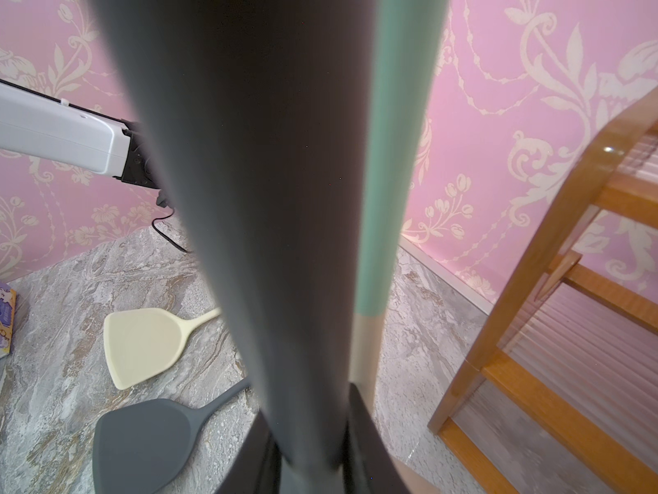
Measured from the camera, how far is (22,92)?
0.236 metres

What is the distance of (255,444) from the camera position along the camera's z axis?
0.067 metres

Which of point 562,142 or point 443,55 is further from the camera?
point 443,55

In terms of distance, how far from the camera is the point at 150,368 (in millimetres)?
361

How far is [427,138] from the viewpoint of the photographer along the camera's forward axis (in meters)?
0.418

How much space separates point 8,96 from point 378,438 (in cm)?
38.2

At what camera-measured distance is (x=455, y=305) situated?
0.425 metres

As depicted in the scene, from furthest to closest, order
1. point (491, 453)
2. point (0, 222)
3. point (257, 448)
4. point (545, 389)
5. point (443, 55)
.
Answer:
point (0, 222) → point (443, 55) → point (491, 453) → point (545, 389) → point (257, 448)

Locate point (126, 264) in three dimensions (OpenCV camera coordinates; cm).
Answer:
(-38.6, 3.0, 50.0)

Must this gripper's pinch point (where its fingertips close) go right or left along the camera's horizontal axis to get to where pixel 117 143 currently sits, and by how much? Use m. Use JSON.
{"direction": "left", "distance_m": 0.232}

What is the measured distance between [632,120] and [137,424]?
438 millimetres

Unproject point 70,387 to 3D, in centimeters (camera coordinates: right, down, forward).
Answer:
(-34.6, 17.5, 34.8)

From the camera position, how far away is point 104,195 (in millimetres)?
557

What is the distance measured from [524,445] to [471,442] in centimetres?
6.5

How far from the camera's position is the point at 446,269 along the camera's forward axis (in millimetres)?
477

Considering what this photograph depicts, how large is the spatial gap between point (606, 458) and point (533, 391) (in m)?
0.038

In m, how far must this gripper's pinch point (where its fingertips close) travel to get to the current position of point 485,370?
0.156

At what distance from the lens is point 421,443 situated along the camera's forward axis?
306 mm

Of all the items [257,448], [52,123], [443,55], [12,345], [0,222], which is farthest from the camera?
[0,222]

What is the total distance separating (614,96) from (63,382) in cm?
67.6

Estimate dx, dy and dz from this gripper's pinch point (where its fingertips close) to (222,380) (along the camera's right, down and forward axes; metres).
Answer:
(-0.133, 0.113, 0.258)

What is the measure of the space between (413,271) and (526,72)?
277mm

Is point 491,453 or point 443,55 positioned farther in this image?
point 443,55

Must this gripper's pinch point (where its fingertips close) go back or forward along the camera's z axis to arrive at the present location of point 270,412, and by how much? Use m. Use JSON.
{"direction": "back", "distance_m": 0.031}

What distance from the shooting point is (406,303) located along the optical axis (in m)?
0.429

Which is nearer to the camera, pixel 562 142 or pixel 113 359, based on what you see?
pixel 562 142

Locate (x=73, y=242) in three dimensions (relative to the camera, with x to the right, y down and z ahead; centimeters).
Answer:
(-56.2, -0.9, 56.7)
